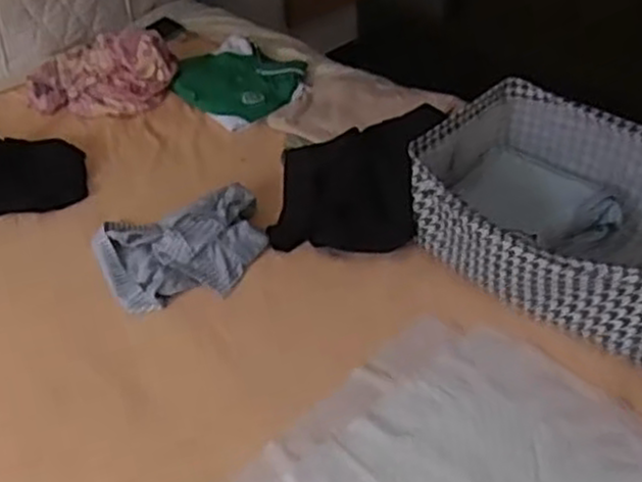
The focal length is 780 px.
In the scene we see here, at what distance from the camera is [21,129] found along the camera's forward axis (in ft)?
5.593

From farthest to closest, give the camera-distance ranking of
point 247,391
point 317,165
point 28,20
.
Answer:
point 28,20 > point 317,165 > point 247,391

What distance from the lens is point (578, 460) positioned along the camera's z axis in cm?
104.3

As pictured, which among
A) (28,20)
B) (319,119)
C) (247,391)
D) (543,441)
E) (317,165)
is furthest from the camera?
(28,20)

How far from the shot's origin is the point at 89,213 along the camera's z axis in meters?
1.483

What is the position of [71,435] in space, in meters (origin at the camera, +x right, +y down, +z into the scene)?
(-0.361, 0.282, 1.108)

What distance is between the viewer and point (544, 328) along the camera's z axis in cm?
124.6

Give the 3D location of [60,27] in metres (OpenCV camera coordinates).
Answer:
(-0.665, -0.547, 1.954)

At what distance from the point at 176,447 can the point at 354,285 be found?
403 mm

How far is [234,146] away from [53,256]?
45.7 centimetres

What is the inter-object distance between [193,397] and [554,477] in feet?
1.761

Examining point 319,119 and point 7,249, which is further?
point 319,119

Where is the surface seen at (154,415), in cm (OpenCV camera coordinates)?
(-25.3, 26.5, 117.1)

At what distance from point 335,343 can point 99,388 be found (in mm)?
381

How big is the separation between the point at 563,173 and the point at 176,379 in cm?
83.7

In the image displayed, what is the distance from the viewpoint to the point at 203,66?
6.203 feet

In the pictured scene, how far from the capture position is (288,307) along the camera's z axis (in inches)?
51.75

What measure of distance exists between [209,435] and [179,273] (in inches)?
11.33

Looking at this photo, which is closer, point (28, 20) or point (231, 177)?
point (231, 177)

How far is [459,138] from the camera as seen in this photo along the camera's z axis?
1.422m

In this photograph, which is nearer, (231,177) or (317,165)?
(317,165)

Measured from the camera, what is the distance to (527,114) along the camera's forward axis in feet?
4.907

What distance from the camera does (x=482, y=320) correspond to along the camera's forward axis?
1268 mm
